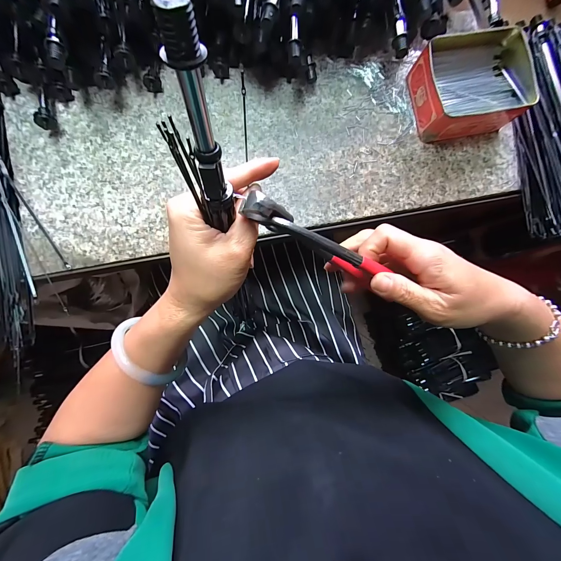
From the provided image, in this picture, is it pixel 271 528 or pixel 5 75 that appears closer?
pixel 271 528

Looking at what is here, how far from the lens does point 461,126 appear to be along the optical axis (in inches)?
12.37

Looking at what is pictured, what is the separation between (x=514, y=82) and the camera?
0.315 meters

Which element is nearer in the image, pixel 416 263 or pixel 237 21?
pixel 416 263

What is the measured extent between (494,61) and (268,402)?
19.21 inches

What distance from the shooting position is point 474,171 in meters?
0.339

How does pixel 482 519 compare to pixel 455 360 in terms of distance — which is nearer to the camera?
pixel 482 519

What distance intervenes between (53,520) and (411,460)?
0.868 feet

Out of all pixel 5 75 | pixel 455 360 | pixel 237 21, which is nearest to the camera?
pixel 237 21

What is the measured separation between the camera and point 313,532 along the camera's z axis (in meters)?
0.163

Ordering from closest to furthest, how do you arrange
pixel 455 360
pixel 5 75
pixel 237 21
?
pixel 237 21 → pixel 5 75 → pixel 455 360

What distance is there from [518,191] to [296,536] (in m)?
0.444

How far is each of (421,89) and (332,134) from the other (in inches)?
4.56

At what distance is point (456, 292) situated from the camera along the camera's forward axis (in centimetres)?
18.5

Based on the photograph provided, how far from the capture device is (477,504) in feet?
0.564

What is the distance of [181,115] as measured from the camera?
319 mm

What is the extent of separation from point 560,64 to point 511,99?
0.073 meters

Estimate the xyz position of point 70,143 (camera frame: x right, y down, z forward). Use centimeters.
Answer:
(-25.2, -16.5, 31.0)

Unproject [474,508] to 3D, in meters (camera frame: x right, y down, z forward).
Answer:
(0.127, 0.150, 0.169)

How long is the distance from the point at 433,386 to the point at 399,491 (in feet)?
3.122

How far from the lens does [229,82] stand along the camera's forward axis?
0.326 m

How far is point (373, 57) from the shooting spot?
33.9cm

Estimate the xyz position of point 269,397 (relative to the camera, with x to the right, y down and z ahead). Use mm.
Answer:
(-11, 123, 272)
